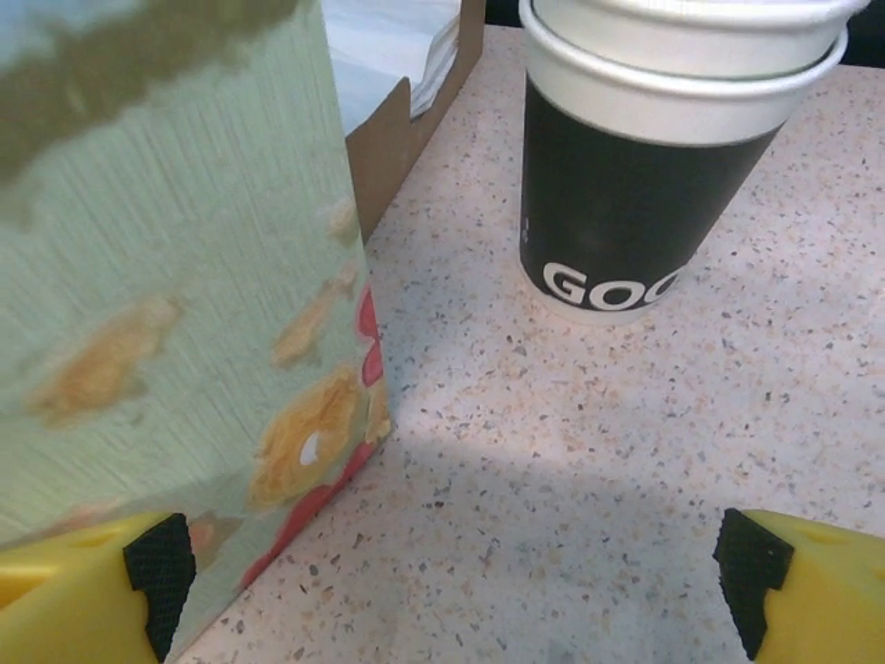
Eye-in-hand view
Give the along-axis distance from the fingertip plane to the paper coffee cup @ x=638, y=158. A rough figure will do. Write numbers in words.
Ninety millimetres

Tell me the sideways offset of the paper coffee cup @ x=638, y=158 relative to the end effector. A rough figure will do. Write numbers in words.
Fifty-three millimetres to the right

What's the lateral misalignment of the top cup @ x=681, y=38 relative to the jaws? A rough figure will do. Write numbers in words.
Fifty-three millimetres to the right

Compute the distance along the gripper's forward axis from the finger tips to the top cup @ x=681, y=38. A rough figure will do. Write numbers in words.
Seventy-four millimetres

